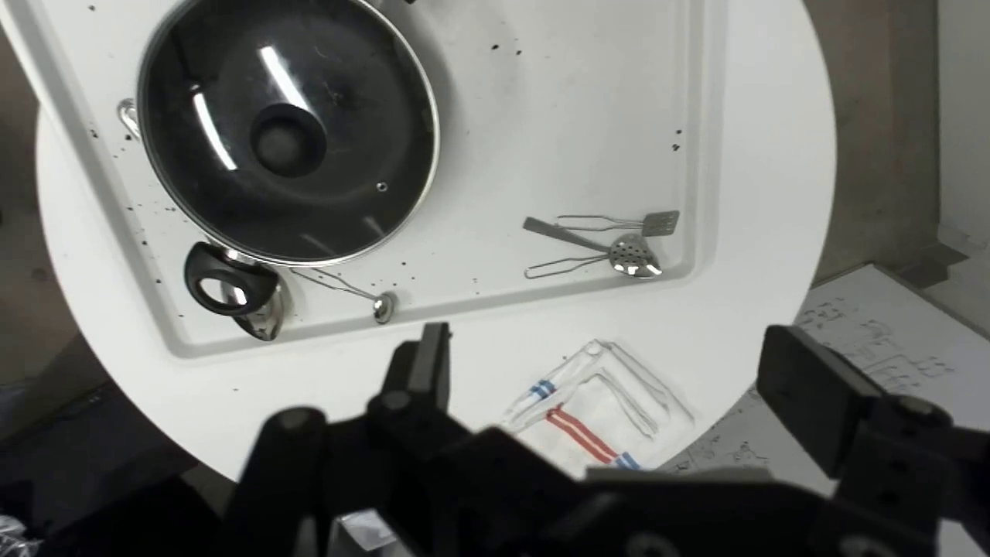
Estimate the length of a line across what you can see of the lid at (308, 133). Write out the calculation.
True span ≈ 24.7 cm
Endpoints: (139, 133), (434, 133)
Span in the image = 434 − 139 = 295 px
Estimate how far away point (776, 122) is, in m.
0.582
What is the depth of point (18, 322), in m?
1.370
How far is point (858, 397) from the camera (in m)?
0.125
